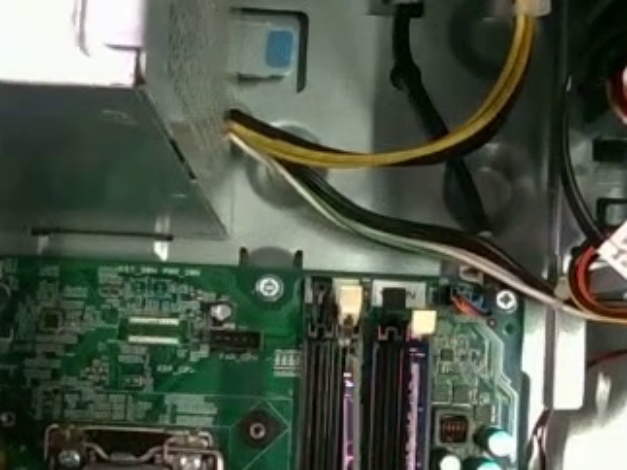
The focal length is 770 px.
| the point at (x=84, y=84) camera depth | 9.6 centimeters. |
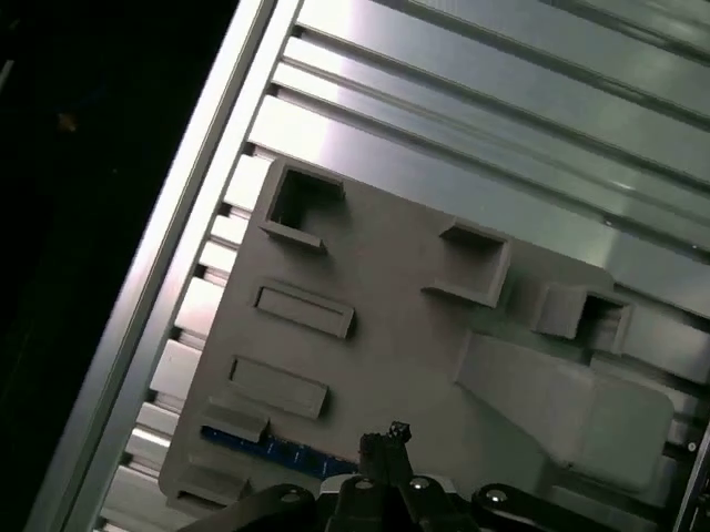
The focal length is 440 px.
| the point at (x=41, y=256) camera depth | 102.3 centimeters. |
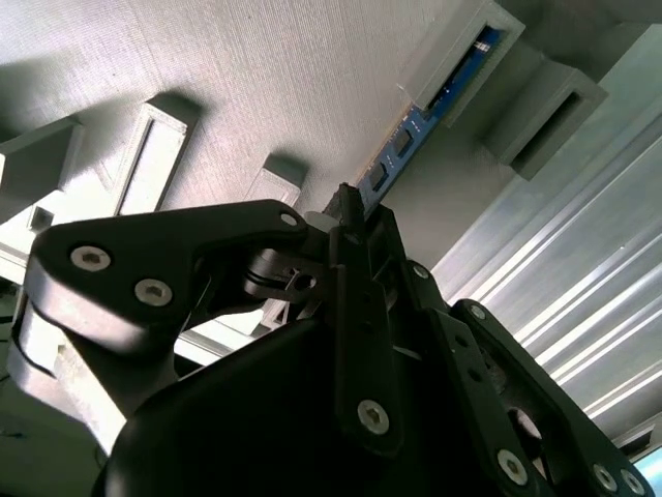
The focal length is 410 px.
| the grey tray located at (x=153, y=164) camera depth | 15.6 centimeters. |
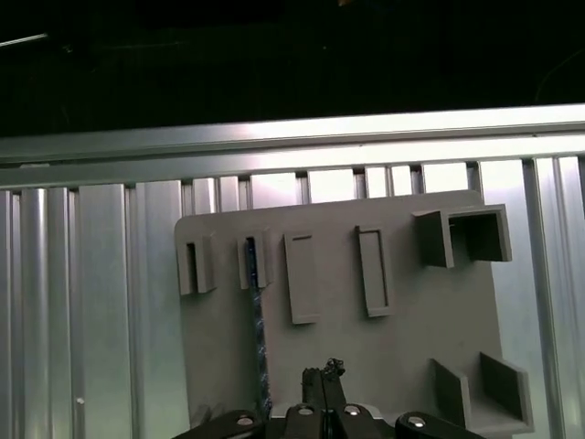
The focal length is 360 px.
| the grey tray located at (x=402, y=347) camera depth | 23.6 centimeters. |
